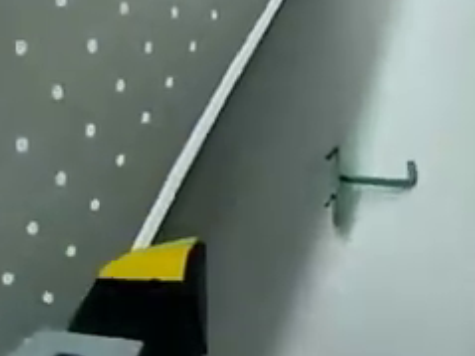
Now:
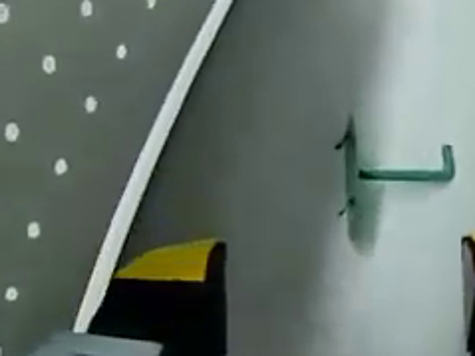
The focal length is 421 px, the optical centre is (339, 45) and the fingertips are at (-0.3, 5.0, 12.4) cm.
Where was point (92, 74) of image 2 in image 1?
[93, 104]
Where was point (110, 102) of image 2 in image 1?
[107, 130]
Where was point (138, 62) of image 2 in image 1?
[134, 98]
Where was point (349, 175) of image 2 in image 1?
[334, 180]
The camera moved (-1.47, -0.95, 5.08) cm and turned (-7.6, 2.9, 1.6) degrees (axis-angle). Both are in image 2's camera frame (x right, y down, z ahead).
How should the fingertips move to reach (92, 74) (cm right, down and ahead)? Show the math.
In image 1: (93, 104)
Lens distortion: too large to triangulate
Estimated depth: about 13.3 cm
Right of the camera: about -8.9 cm
Down from the camera: about 1.1 cm
Offset = (right, down, depth) - fingertips = (-8.9, 1.1, 13.3) - (-0.3, 5.0, 12.4) = (-8.6, -3.9, 0.9) cm
Would closing now pinch that exact spot? no
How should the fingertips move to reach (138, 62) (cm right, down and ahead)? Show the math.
In image 1: (134, 98)
Lens distortion: too large to triangulate
Estimated depth: about 15.8 cm
Right of the camera: about -8.2 cm
Down from the camera: about 0.7 cm
Offset = (right, down, depth) - fingertips = (-8.2, 0.7, 15.8) - (-0.3, 5.0, 12.4) = (-7.9, -4.3, 3.4) cm
Would closing now pinch that exact spot? no
